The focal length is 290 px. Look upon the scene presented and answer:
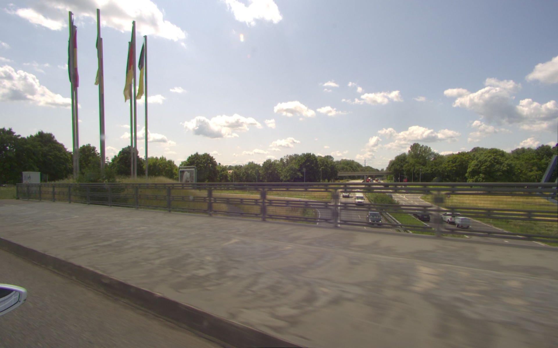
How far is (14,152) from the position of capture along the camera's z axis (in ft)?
185

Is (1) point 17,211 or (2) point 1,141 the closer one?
(1) point 17,211

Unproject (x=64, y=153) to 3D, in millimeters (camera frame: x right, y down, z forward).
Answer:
(-52673, -5993, 69827)

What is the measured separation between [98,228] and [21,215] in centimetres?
543

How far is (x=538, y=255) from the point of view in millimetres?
28212

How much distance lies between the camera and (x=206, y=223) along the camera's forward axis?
793 cm

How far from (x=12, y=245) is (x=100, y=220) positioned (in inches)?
99.0

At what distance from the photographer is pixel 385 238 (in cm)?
3530

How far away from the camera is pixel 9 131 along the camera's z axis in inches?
2352

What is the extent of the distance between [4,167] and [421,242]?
241ft

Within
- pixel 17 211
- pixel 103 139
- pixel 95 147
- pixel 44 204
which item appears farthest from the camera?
pixel 95 147

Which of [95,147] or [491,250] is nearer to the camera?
[491,250]

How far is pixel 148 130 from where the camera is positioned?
127 ft

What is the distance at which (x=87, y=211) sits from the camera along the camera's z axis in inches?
439

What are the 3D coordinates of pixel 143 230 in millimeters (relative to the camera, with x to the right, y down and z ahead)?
(-3352, 1211, 7025)

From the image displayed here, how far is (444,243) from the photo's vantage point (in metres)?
24.1

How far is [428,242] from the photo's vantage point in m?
26.0

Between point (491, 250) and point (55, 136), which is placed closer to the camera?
point (491, 250)

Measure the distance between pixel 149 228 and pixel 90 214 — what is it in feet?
14.7

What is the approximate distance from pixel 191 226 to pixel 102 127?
104ft

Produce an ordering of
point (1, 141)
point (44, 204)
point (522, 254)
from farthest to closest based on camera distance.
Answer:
1. point (1, 141)
2. point (522, 254)
3. point (44, 204)

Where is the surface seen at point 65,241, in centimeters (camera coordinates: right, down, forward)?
(-452, 127, 603)

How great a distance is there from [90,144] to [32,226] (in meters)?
85.0
